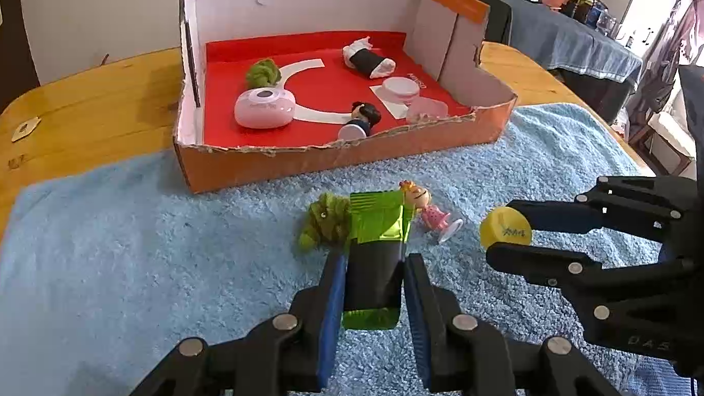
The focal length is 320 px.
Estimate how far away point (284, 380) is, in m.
0.062
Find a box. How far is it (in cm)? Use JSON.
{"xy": [243, 15], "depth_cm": 29.8}
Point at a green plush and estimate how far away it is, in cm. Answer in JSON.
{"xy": [263, 75], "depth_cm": 27.8}
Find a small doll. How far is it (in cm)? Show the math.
Pixel: (434, 217)
Edges: (408, 181), (453, 234)
Size in the image = sqrt((453 - 408)^2 + (234 - 181)^2) = 70 px
Real size ≈ 4.9 cm
Distance from the camera = focal length * real size / size in the image = 320 * 4.9 / 70 = 22.4 cm
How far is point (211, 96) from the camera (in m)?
0.276
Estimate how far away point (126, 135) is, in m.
0.231
